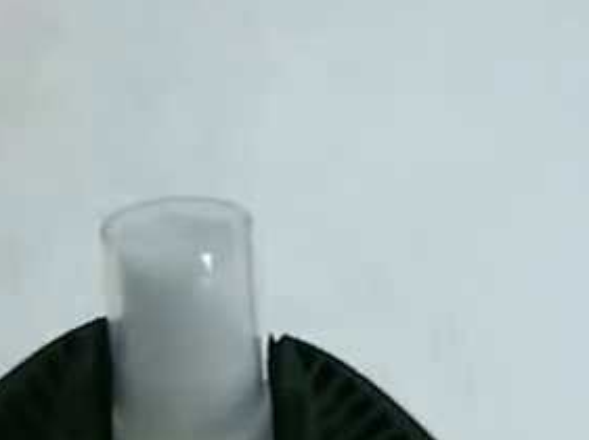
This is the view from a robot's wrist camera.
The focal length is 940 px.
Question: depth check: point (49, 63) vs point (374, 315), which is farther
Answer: The farther one is point (374, 315).

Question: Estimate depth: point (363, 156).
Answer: I'd estimate 0.38 m.

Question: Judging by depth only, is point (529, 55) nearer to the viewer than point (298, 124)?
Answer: No.

